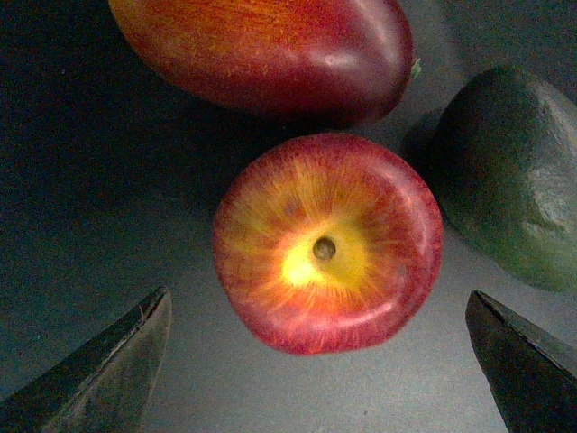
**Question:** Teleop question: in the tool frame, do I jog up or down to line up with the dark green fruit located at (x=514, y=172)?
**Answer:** up

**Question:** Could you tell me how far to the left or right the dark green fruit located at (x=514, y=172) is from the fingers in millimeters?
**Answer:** 66 right

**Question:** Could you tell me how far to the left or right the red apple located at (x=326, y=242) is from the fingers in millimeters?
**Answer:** 3 right

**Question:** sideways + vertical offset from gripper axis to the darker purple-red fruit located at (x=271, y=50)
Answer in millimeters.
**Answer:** 13 left, 61 up

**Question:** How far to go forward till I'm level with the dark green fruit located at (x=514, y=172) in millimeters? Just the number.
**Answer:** 34

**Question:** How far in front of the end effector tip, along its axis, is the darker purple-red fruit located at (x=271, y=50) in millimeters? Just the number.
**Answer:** 35

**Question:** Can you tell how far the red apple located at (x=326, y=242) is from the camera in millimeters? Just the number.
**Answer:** 100

